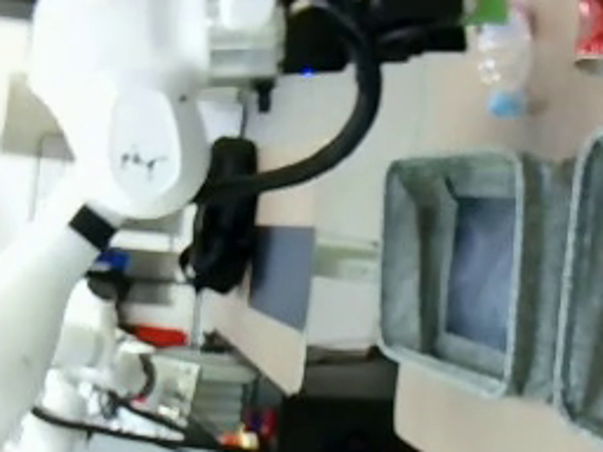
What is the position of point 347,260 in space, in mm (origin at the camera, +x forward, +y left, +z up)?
(1949, -103, -76)

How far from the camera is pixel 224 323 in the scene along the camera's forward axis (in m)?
2.429

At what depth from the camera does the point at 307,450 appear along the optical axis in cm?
196.3

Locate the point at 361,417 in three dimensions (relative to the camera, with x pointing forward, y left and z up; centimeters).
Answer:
(201.3, -14.0, -45.4)

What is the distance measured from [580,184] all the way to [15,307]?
1.406ft

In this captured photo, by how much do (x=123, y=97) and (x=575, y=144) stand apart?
16.38 inches

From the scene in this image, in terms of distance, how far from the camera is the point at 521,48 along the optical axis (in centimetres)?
85.0

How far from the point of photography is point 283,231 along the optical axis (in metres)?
2.090

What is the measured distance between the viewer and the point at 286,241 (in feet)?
6.746

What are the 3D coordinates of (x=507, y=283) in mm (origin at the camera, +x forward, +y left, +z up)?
(847, -206, -57)

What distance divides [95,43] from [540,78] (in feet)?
1.508

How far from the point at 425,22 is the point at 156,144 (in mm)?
208

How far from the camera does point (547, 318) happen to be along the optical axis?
71.3cm

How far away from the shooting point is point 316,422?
1.969 meters

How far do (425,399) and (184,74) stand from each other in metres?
0.562

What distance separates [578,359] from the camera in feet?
2.022

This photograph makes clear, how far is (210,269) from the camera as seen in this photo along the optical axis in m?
2.356
